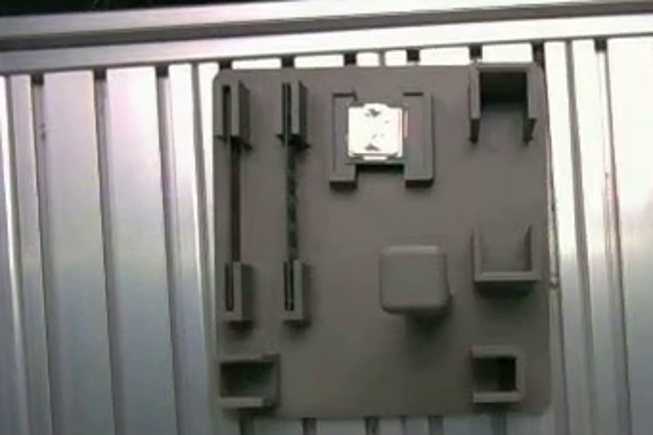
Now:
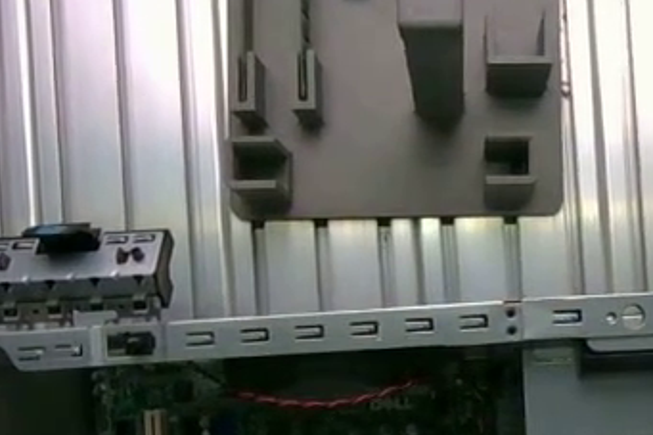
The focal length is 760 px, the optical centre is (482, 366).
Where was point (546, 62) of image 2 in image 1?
[532, 277]
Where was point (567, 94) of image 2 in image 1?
[555, 284]
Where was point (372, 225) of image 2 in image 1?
[360, 422]
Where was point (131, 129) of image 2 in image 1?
[118, 315]
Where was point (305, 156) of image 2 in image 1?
[293, 354]
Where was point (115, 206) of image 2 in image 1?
[103, 396]
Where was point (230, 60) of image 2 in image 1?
[217, 263]
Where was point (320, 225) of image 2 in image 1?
[308, 423]
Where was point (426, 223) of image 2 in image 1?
[413, 419]
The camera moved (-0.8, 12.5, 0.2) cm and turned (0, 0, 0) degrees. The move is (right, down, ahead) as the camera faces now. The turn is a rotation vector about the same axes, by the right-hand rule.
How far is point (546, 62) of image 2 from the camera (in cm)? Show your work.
Match in image 1: (532, 277)
Lens distortion: small
Without the rotation = (532, 277) rotated by (0, 0, 0) degrees = (532, 277)
Parallax in y = 277 - 62 = 215 px
Pixels from centre = 277 - 366 = -89 px
Depth = (focal length * move down - pixels from centre * move ahead) / parallax = (760 * 12.5 - (-89) * 0.2) / 215 = (9500 - (-17.8)) / 215 = 9517.8 / 215 = 44.3 cm
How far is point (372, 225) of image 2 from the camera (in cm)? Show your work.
Match in image 1: (360, 422)
Lens distortion: small
Without the rotation = (360, 422) rotated by (0, 0, 0) degrees = (360, 422)
Parallax in y = 422 - 225 = 197 px
Pixels from centre = 422 - 366 = 56 px
Depth = (focal length * move down - pixels from centre * move ahead) / parallax = (760 * 12.5 - 56 * 0.2) / 197 = (9500 - 11.2) / 197 = 9488.8 / 197 = 48.2 cm
